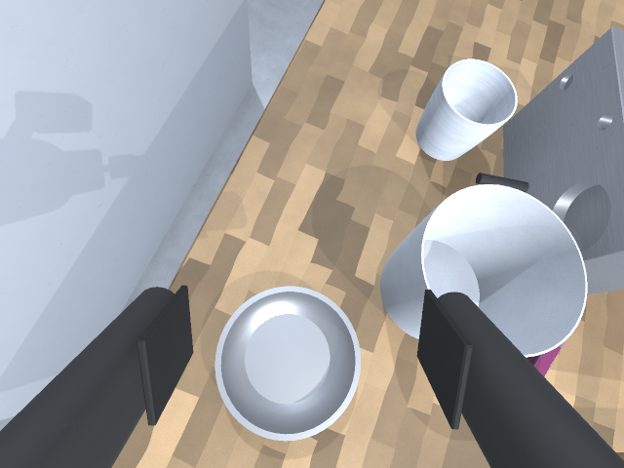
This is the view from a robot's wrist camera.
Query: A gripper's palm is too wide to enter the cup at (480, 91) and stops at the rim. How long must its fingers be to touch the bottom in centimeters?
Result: 5.2 centimeters.
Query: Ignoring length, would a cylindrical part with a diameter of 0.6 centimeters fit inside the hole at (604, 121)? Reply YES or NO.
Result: YES.
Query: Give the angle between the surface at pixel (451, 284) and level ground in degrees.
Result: 0°.
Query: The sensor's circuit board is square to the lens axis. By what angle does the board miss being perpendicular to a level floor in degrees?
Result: 72°.
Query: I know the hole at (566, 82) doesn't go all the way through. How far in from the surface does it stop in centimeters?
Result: 0.4 centimeters.
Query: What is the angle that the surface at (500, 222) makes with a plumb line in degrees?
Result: 4°.
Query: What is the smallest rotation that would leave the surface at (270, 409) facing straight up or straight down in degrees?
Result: 36°.
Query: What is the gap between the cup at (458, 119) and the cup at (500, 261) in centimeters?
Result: 6.0 centimeters.
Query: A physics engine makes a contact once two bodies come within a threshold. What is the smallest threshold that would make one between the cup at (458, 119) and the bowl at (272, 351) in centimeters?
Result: 14.4 centimeters.
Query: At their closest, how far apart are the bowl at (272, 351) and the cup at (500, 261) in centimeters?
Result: 2.9 centimeters.
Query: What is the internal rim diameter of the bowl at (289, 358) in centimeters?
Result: 7.8 centimeters.
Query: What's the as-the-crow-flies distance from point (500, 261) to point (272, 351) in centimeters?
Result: 15.9 centimeters.
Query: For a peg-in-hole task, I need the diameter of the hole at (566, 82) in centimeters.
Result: 1.2 centimeters.
